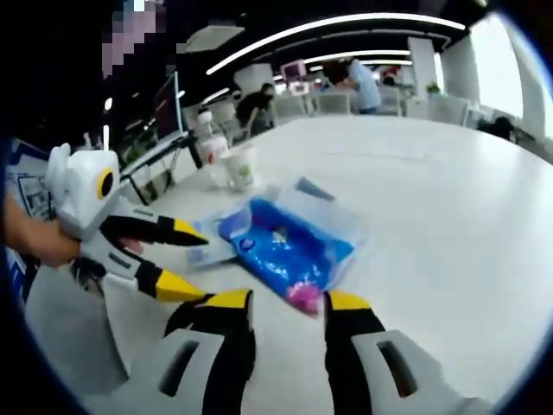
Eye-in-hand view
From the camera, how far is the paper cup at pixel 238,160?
31.7 cm.
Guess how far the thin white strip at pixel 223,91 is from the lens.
461.1 cm.
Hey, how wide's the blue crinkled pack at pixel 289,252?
7.4 cm.
